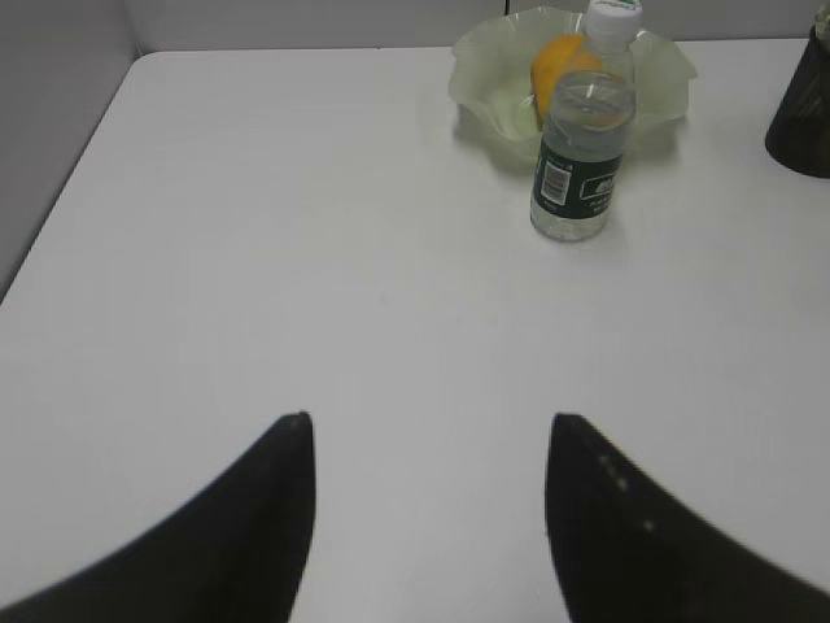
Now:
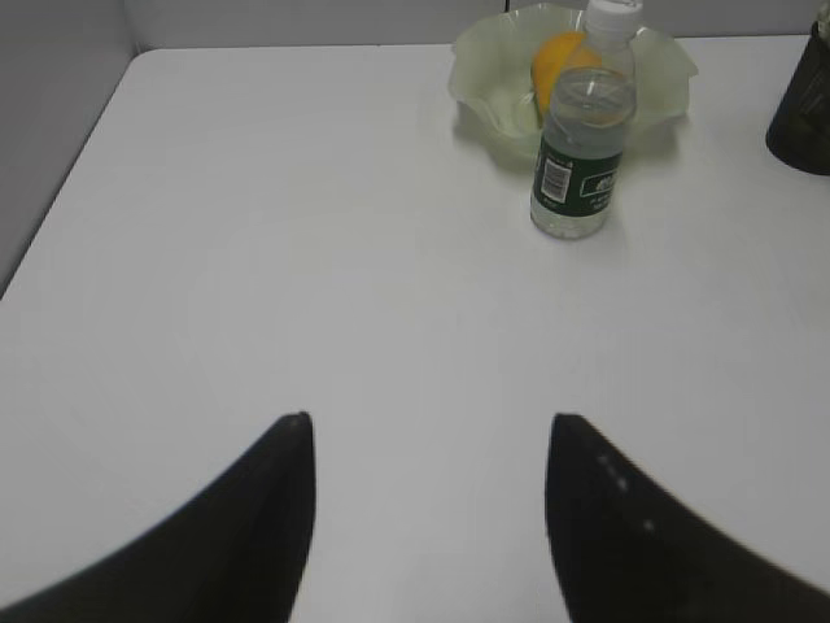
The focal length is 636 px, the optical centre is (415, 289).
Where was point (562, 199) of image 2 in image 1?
[562, 201]
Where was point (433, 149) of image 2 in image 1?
[433, 152]
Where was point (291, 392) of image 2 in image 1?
[291, 394]
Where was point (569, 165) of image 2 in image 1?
[569, 168]
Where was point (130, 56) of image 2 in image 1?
[131, 58]
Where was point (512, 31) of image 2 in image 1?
[512, 34]
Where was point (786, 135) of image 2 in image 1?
[786, 137]
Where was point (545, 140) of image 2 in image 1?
[545, 143]
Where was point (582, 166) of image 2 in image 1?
[582, 169]
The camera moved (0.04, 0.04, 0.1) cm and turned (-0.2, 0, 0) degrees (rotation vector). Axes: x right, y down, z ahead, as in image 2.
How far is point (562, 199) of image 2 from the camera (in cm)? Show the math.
Same point in image 1: (562, 201)
Lens distortion: small
Without the rotation = (562, 201) rotated by (0.2, 0, 0) degrees = (562, 199)
Shift in x = 562 - 562 = 0 px, too small to triangulate
Depth ≈ 45.5 cm
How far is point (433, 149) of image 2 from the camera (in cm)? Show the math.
Same point in image 1: (433, 152)
Lens distortion: small
Without the rotation = (433, 152) rotated by (0.2, 0, 0) degrees = (433, 150)
Shift in y = 150 - 149 = 1 px, too small to triangulate
Depth ≈ 56.4 cm
